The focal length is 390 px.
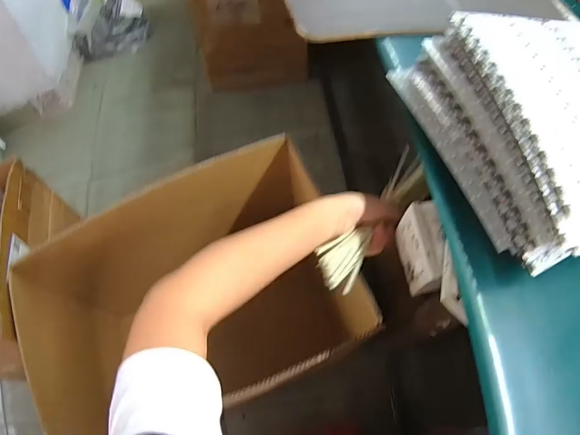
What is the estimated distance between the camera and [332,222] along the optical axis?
0.445 metres

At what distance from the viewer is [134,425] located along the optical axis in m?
0.201

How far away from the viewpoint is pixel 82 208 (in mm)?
1203

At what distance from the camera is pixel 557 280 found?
0.320 metres

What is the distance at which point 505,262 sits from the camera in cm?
33.7

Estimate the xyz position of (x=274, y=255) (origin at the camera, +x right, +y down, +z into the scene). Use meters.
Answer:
(-0.016, 0.038, 0.390)

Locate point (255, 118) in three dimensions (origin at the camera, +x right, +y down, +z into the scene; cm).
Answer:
(-12.3, -34.8, 133.2)

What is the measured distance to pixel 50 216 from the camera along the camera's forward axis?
33.17 inches

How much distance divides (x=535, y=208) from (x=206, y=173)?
0.513m

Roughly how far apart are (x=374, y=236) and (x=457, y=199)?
138 mm

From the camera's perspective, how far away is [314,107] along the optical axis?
1.316 meters

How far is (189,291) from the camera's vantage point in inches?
12.85

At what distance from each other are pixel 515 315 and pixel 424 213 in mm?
146

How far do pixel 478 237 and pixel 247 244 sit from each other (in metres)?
0.227

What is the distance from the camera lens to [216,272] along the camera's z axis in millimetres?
346

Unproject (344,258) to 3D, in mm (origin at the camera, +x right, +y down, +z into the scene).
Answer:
(63, 47, 447)
